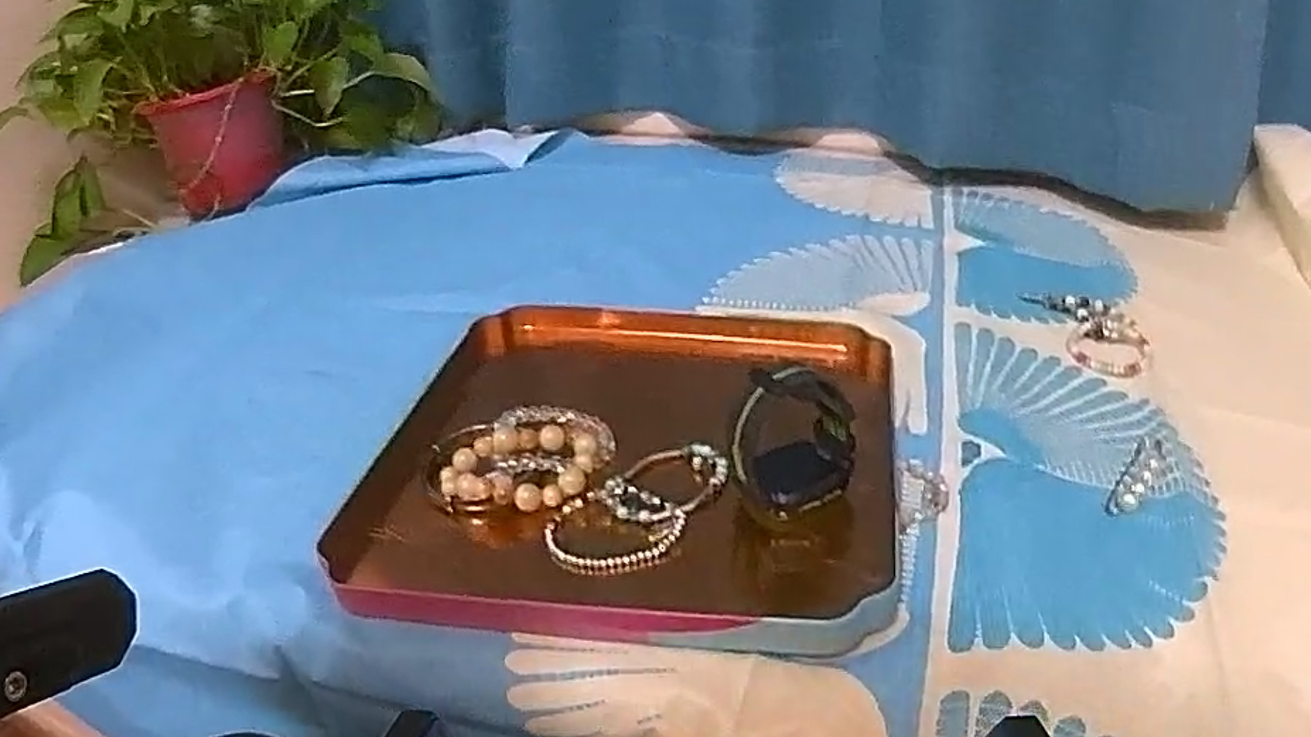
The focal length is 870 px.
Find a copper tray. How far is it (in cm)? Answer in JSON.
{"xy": [402, 498], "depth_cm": 41.9}
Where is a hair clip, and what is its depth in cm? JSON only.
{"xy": [1137, 484], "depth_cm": 41.8}
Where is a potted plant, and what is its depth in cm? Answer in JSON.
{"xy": [218, 109], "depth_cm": 66.5}
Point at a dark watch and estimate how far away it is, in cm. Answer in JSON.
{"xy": [798, 456], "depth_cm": 40.4}
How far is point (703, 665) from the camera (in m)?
0.325
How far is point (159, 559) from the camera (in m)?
0.375
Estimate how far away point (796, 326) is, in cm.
52.1
